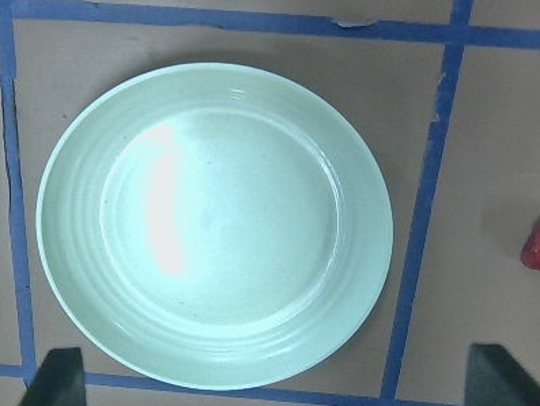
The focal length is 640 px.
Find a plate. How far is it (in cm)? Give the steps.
Position in the image: (215, 222)
Edge pixels: (37, 226), (391, 226)
Size in pixels = 391 - 37 = 354 px
Physical size ≈ 19.5 cm
Distance from the camera = focal length * physical size / size in pixels = 640 * 19.5 / 354 = 35.3 cm
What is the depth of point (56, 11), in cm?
33.4
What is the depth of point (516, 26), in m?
0.321
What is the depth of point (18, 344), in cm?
41.8
